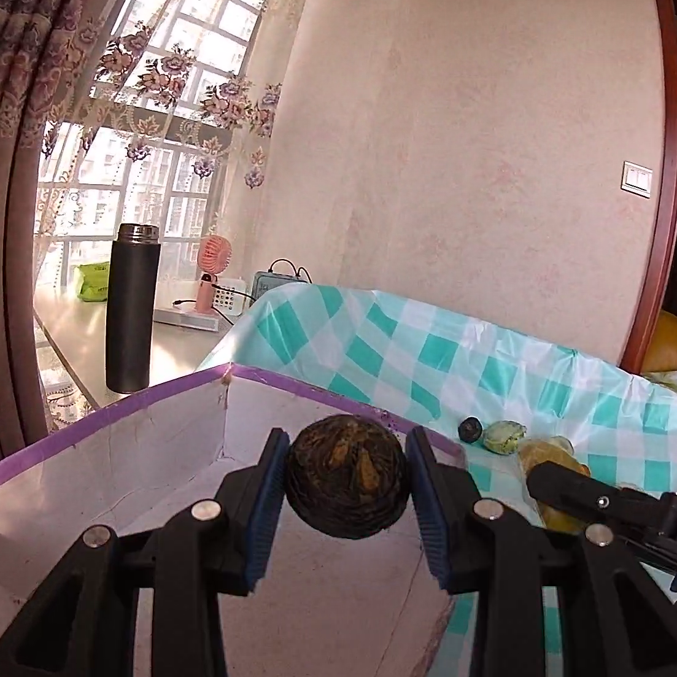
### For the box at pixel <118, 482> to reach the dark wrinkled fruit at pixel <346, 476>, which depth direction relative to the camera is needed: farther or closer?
closer

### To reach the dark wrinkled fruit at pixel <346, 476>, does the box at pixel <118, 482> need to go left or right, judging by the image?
right

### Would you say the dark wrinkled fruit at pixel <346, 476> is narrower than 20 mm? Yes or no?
no

